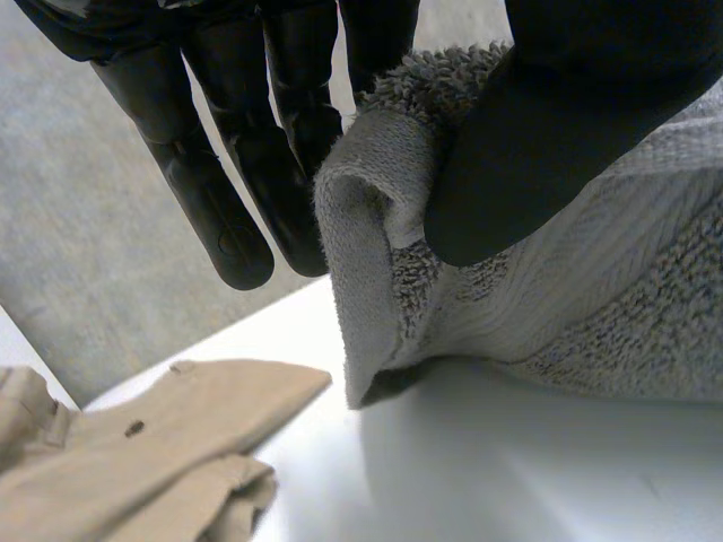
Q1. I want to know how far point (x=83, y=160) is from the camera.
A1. 549mm

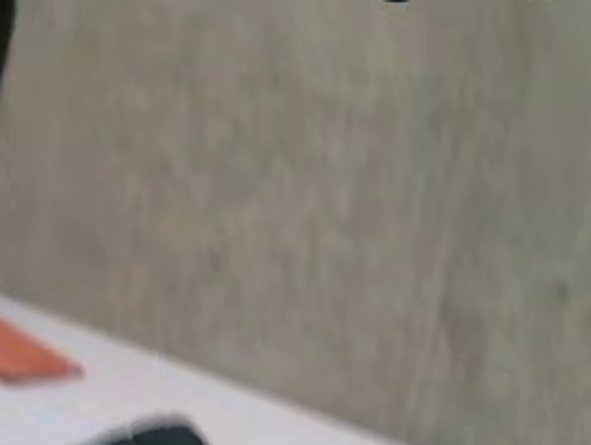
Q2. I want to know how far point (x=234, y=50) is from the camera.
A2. 763mm

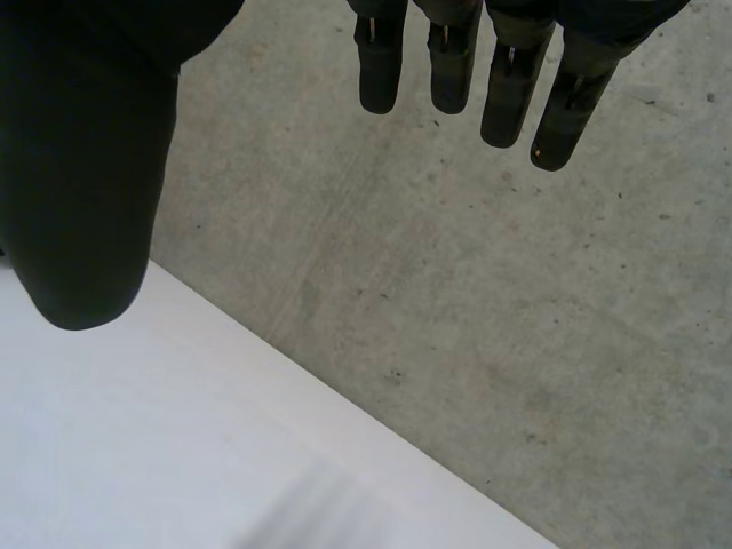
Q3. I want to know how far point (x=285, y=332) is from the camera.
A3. 731mm

